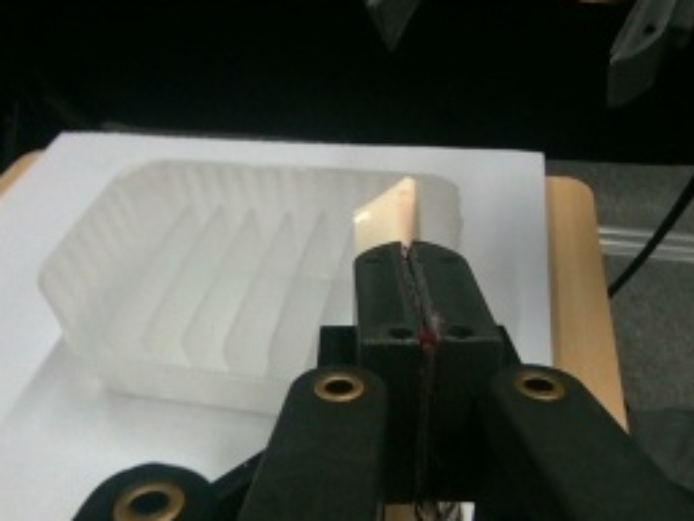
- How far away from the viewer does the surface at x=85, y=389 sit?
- 0.385 m
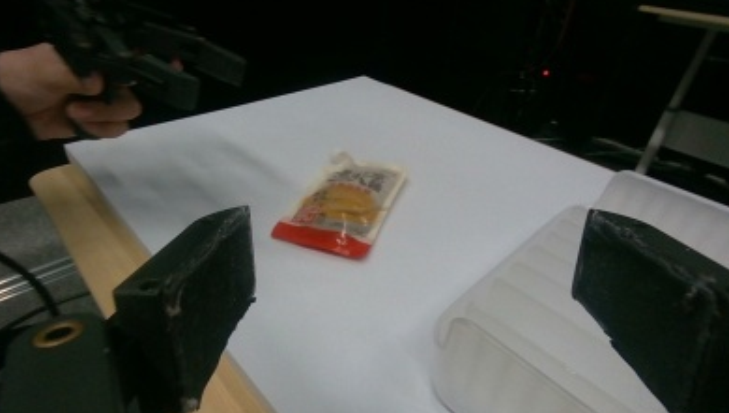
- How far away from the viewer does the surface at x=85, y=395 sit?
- 0.051 m
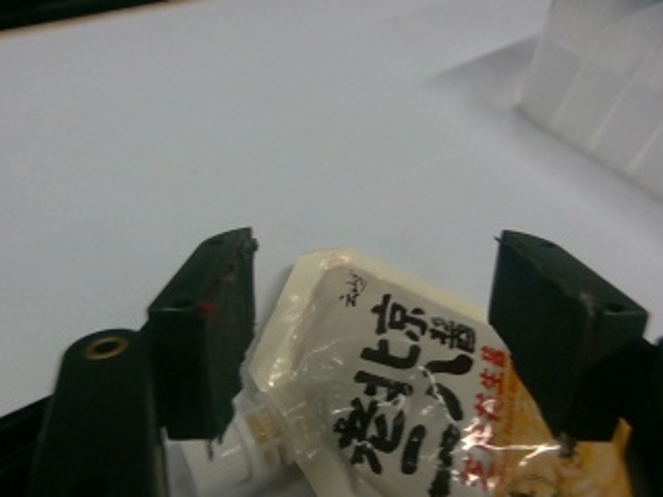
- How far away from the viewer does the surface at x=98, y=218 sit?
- 0.184 m
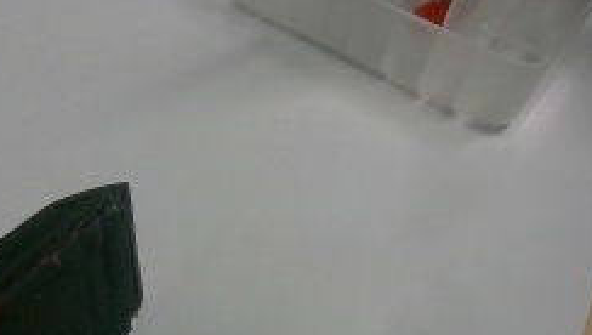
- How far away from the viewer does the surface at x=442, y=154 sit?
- 0.287 m
